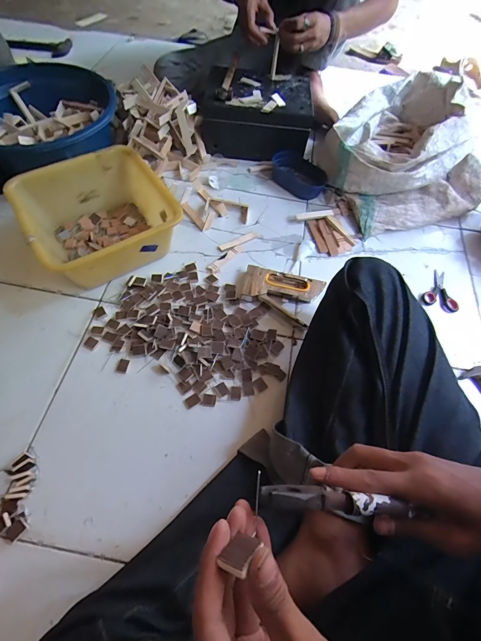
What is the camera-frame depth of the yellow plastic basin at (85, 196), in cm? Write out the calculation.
Edge pixels: (30, 246), (165, 184)
Real size across the line of sight ≈ 31.1 cm
Size in the image = sqrt((165 - 30)^2 + (246 - 184)^2) = 149 px
Focal length ≈ 310 px
Distance from the camera = focal length * real size / size in the image = 310 * 31.1 / 149 = 64.7 cm
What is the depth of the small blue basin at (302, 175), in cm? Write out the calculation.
Edge pixels: (272, 157), (320, 192)
Real size across the line of sight ≈ 15.8 cm
Size in the image = sqrt((320 - 272)^2 + (192 - 157)^2) = 59 px
Distance from the camera = focal length * real size / size in the image = 310 * 15.8 / 59 = 83.0 cm
